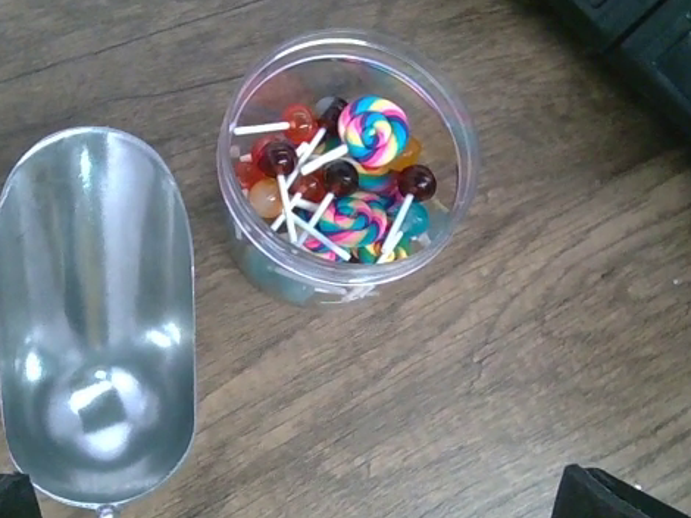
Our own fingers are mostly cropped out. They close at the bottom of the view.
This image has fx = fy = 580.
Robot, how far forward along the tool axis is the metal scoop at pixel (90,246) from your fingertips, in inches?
Around 3.2 in to go.
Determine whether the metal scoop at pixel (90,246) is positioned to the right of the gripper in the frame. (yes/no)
No.
